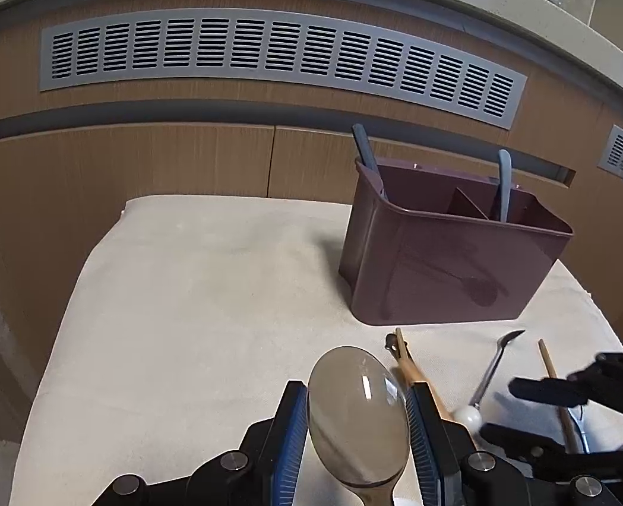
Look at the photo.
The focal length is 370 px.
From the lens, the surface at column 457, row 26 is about 33.3 cm away.
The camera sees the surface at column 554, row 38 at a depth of 31.1 cm.
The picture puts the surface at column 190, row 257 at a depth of 31.8 cm.
